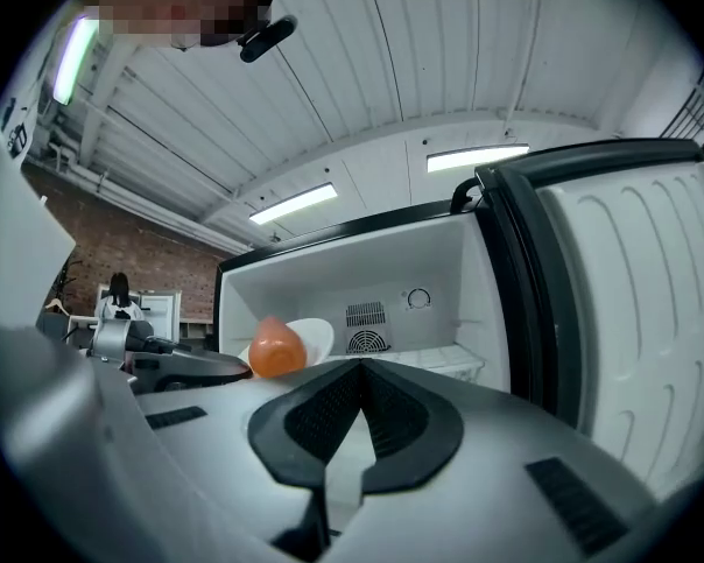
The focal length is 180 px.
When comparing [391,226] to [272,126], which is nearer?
[391,226]

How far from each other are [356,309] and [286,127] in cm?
184.1

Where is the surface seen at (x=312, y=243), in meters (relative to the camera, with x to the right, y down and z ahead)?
(-0.048, -0.046, 0.208)

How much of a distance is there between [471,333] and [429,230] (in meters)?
0.14

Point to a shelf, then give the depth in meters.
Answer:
(452,356), 0.209 meters

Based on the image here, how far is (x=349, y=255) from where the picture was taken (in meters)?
0.22

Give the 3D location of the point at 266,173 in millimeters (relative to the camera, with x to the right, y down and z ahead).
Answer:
(-1007, -1243, 1732)

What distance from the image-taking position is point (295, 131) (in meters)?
1.32

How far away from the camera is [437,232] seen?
0.574ft

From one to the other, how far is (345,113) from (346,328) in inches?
70.60

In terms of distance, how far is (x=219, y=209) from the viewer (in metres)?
1.96

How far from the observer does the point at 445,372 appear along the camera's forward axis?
6.44 inches

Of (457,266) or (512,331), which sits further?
(457,266)

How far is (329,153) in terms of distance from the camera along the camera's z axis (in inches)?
57.16

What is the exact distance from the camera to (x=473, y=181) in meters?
0.12

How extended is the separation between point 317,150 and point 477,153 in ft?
5.21

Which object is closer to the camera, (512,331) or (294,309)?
(512,331)

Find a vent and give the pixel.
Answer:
(367,316)

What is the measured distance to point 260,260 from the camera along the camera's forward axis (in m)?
0.24
